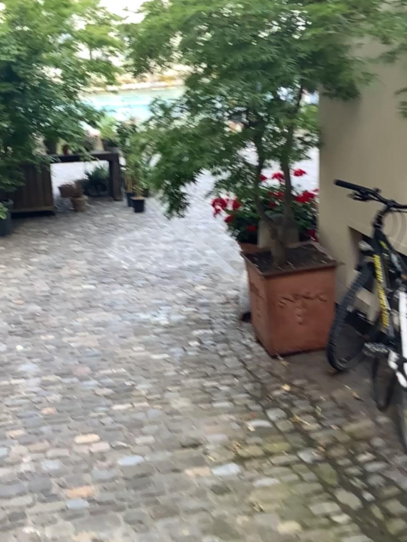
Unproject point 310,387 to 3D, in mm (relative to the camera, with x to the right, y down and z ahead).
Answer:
(567, 616, 3803)

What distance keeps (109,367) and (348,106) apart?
84.6 inches

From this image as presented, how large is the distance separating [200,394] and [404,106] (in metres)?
1.80

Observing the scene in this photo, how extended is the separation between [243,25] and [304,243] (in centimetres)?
166

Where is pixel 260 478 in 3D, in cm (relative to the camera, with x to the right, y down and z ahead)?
(23, 84, 294)

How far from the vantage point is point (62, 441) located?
3.30 metres

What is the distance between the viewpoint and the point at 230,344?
4.58 meters

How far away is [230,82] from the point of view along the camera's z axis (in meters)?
3.59

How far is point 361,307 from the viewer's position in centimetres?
397

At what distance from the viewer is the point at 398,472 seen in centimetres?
293

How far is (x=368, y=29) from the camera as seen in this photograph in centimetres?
320

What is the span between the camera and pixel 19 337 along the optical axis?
15.7 ft

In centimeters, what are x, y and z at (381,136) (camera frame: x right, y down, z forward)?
(99, -75, 395)

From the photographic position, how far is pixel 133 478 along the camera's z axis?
297 cm

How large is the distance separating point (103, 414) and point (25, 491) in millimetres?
726

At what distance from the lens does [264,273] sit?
4.28m
